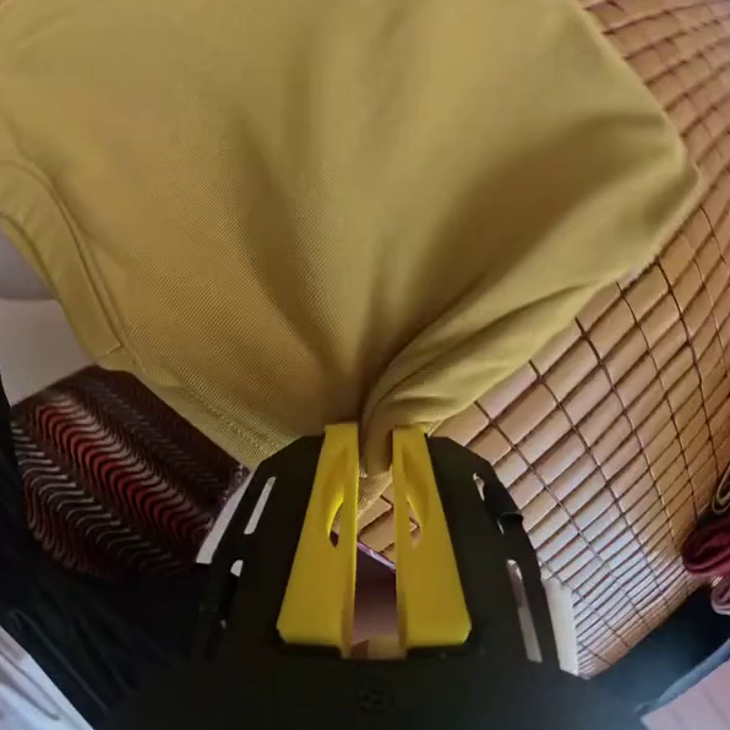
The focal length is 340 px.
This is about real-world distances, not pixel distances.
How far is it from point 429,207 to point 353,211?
3.7 cm

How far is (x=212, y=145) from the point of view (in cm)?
14.8

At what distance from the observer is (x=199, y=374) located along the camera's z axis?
184 millimetres

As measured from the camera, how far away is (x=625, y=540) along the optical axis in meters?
0.27

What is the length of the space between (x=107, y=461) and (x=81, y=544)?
0.15 meters

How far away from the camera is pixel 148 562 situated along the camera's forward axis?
33.9 centimetres

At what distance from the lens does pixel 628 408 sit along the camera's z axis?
0.771 ft

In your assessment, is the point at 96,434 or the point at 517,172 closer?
the point at 517,172

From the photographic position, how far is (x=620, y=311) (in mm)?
214

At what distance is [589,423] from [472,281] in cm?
16.6

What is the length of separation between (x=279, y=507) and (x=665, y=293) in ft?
1.02

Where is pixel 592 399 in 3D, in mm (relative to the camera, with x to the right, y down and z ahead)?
(175, 21, 230)

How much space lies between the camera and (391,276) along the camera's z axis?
0.17m

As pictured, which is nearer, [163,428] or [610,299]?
[610,299]

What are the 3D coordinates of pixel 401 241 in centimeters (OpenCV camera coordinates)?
(1.7, -6.1, 16.6)

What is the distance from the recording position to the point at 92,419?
17.02 inches

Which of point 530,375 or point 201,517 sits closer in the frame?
point 530,375

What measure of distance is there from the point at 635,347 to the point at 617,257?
11.0cm

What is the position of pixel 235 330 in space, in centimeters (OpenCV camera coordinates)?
(-6.8, -2.0, 17.7)

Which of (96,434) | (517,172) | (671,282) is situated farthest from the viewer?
(96,434)

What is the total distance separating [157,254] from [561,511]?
0.35 meters

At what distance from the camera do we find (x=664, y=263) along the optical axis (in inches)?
8.06

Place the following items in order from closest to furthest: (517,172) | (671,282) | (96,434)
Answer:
(517,172) < (671,282) < (96,434)
